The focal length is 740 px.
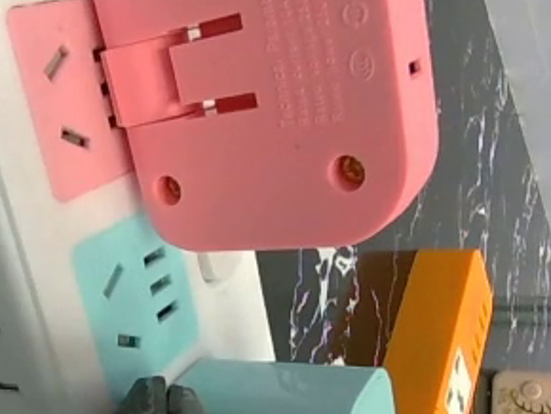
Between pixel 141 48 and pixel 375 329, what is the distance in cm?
24.3

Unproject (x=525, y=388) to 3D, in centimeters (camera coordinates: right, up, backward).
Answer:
(17.8, -13.1, -54.3)

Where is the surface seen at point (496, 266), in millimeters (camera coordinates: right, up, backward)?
(164, -46, -578)

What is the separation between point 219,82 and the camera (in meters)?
0.130

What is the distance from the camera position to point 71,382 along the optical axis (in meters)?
0.130

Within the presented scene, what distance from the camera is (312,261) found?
29.4 cm

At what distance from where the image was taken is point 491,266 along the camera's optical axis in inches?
22.02

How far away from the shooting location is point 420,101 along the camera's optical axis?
0.413ft

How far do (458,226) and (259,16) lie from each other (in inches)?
14.93

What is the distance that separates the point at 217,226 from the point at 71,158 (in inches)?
1.17

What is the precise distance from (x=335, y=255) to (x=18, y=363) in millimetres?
198

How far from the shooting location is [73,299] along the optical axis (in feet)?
0.433

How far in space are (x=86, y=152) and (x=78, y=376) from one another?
0.042 m

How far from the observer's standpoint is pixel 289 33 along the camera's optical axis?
4.83 inches

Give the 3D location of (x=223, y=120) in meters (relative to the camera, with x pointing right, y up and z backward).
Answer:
(-0.009, 0.015, -0.132)

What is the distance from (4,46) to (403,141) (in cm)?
6.6

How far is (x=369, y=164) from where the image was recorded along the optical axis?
0.407ft

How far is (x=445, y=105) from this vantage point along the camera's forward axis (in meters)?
0.464
